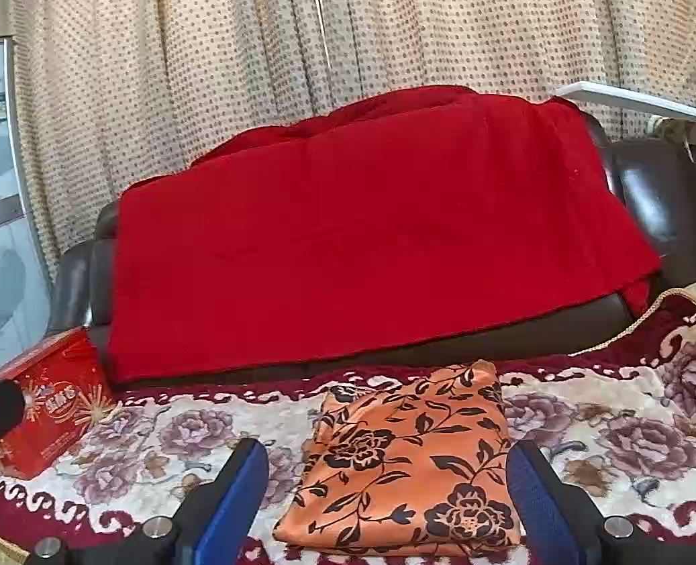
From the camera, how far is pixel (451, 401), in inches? Around 17.9 inches
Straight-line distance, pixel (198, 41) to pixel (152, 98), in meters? Around 0.224 meters
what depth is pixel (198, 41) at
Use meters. Around 1.030 meters
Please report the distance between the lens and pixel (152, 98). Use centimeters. Around 110.0 centimeters
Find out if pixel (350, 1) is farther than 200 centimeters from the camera No
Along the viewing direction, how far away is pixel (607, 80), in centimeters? Around 88.1 centimeters
